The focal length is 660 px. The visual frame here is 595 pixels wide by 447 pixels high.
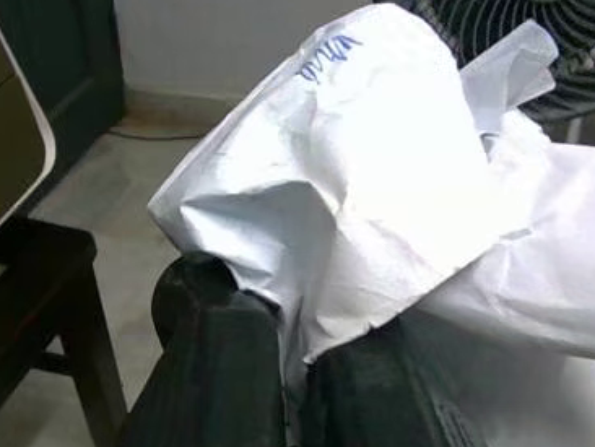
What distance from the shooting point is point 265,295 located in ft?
0.260

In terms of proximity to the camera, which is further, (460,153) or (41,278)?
(41,278)

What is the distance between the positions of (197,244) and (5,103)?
469mm

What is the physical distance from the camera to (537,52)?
12.2 centimetres

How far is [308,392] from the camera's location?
73 millimetres

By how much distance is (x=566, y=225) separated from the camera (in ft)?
0.276

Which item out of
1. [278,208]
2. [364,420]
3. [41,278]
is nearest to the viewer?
[364,420]

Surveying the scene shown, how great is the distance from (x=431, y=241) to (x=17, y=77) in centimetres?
50.4

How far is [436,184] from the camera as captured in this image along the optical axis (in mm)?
82

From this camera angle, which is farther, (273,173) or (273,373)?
(273,173)

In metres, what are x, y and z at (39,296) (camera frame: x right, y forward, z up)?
(-0.227, 0.559, -0.064)

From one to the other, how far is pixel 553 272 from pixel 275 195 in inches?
1.33

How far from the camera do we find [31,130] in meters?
0.518

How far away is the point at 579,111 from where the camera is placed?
54.4 centimetres

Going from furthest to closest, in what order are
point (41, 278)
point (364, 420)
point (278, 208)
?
point (41, 278) > point (278, 208) > point (364, 420)

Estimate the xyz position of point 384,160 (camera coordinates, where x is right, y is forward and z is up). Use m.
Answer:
(0.010, 0.081, 0.008)

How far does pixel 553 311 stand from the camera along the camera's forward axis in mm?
79

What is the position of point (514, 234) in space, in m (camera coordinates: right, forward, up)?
(0.026, 0.083, -0.002)

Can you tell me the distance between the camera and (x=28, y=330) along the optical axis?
21.34 inches

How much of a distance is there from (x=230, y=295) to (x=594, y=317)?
0.136 feet

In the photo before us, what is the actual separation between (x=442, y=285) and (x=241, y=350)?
0.029 metres

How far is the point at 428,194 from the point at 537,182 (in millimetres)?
20

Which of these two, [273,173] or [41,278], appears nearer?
[273,173]
